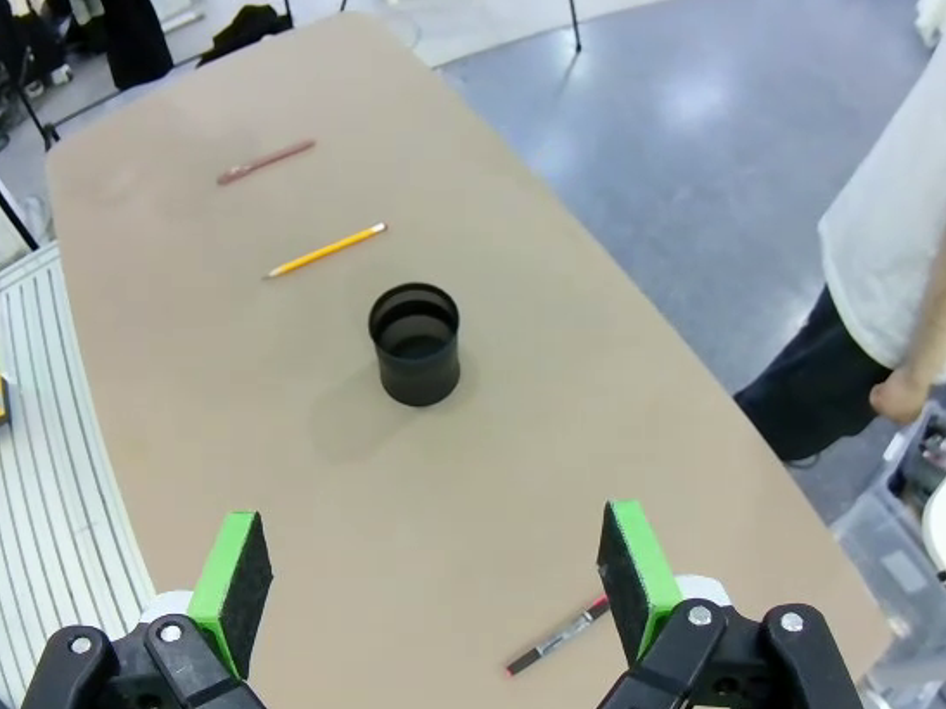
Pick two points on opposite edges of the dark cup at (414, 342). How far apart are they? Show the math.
True size ≈ 11.9 cm
Endpoints: (414, 284), (414, 405)
Apparent size = 405 - 284 = 121 px
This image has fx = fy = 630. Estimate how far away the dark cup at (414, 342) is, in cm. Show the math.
Depth = focal length * true size / apparent size = 630 * 11.9 / 121 = 62.0 cm
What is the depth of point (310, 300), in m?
0.70
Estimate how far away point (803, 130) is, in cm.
212.7
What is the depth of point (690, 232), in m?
1.90
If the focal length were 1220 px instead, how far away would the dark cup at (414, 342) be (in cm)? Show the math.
Depth = focal length * true size / apparent size = 1220 * 11.9 / 121 = 120.0 cm
